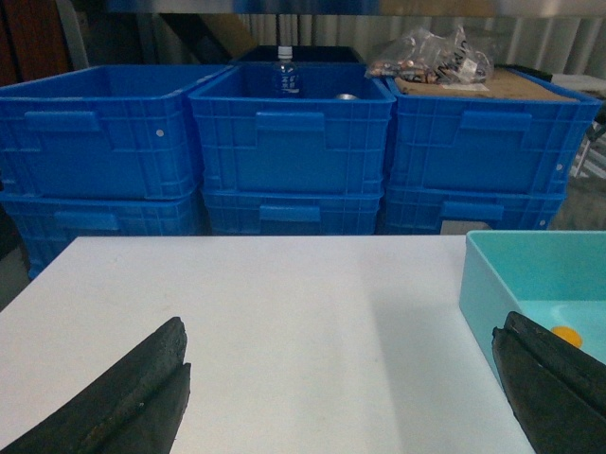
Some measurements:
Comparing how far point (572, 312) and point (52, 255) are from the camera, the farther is point (52, 255).
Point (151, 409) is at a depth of 8 centimetres.
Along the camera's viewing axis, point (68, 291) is 50 centimetres out.
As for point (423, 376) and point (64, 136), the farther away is point (64, 136).
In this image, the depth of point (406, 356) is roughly 41 centimetres.
